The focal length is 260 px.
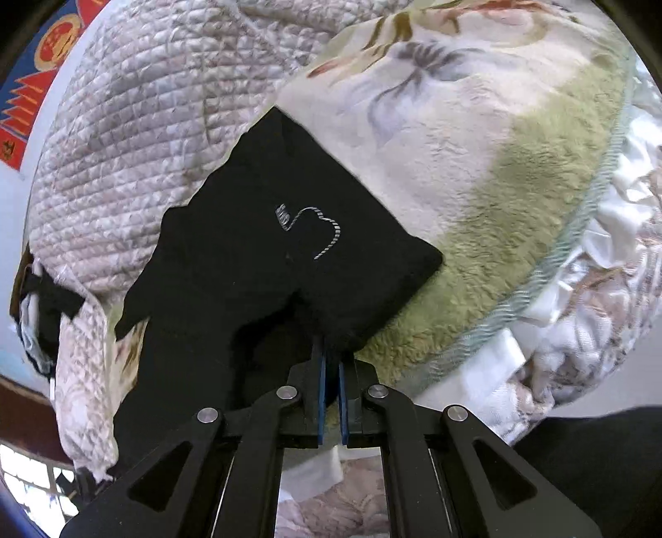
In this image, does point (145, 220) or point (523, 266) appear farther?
point (145, 220)

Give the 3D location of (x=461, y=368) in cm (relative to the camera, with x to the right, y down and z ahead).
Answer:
(6.2, 4.3, 10.4)

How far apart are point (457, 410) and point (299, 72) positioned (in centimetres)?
47.3

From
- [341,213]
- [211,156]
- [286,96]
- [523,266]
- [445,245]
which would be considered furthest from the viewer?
[211,156]

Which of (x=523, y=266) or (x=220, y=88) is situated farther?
(x=220, y=88)

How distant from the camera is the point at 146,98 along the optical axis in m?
0.286

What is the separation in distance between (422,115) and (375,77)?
111 mm

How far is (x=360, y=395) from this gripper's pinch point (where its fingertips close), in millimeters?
50

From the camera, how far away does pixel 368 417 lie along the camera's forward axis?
7.1 centimetres

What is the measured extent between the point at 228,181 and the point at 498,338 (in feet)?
1.029

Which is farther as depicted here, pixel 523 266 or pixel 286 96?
pixel 286 96

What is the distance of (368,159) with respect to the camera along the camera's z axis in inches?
6.78

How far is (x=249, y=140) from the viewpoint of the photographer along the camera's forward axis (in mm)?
285

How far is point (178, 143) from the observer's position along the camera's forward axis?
38.0cm

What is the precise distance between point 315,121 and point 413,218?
18.2 cm

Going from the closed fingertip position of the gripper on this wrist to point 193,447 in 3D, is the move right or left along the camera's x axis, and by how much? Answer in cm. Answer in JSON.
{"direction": "left", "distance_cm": 4.0}

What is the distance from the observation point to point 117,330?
0.440m

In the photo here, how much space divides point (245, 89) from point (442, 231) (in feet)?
1.579

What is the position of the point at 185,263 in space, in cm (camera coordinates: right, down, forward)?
(-17.4, -1.8, 27.4)

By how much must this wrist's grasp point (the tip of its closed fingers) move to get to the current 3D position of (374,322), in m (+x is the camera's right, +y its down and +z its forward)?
(0.019, -0.017, -0.018)

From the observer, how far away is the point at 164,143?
37.3cm

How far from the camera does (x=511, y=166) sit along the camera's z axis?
95mm

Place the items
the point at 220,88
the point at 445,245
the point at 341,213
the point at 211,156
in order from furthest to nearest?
the point at 211,156
the point at 220,88
the point at 341,213
the point at 445,245

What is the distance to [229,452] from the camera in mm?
61

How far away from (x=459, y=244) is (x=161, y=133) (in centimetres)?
53.0

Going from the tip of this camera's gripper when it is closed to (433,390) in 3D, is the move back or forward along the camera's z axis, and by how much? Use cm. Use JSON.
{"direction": "back", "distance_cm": 2.3}

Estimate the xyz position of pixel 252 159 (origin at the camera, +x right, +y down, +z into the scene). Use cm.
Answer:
(-8.8, -13.6, 26.0)
